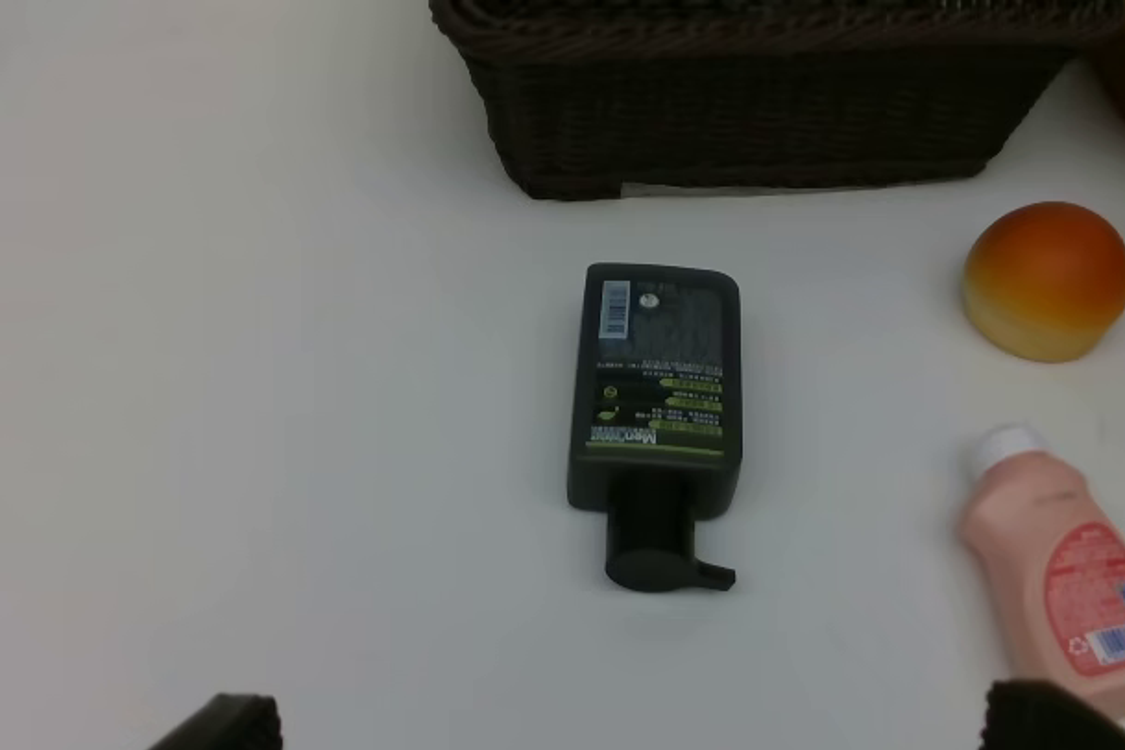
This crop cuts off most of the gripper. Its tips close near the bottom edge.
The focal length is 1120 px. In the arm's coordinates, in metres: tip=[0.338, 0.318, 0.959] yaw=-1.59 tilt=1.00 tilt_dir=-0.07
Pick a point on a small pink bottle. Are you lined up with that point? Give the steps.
Small pink bottle: at (1090, 627)
Going straight down, the gripper lands: below the picture
Offset right in the picture ≈ 0.179 m
Offset up in the picture ≈ 0.117 m
Picture right, in the arm's axes = (cos(yaw), sin(yaw)) = (cos(-1.59), sin(-1.59)) = (-0.019, -1.000)
Picture up, in the arm's axes = (-sin(yaw), cos(yaw)) = (1.000, -0.019)
Move = offset right · picture right + offset up · picture up = 0.179 · (-0.019, -1.000) + 0.117 · (1.000, -0.019) = (0.114, -0.181) m
Target = tip + move = (0.338, 0.318) + (0.114, -0.181) = (0.452, 0.137) m
Distance to move = √(0.114² + (-0.181)²) = 0.214 m
Lined up (within 0.02 m)? 0.214 ≥ 0.02, so no
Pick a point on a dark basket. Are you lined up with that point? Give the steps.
Dark basket: at (610, 93)
Going straight down, the gripper lands: below the picture
Offset right in the picture ≈ 0.018 m
Offset up in the picture ≈ 0.342 m
Picture right, in the arm's axes = (cos(yaw), sin(yaw)) = (cos(-1.59), sin(-1.59)) = (-0.019, -1.000)
Picture up, in the arm's axes = (-sin(yaw), cos(yaw)) = (1.000, -0.019)
Move = offset right · picture right + offset up · picture up = 0.018 · (-0.019, -1.000) + 0.342 · (1.000, -0.019) = (0.342, -0.024) m
Target = tip + move = (0.338, 0.318) + (0.342, -0.024) = (0.680, 0.294) m
Distance to move = √(0.342² + (-0.024)²) = 0.343 m
Lined up (within 0.02 m)? 0.343 ≥ 0.02, so no
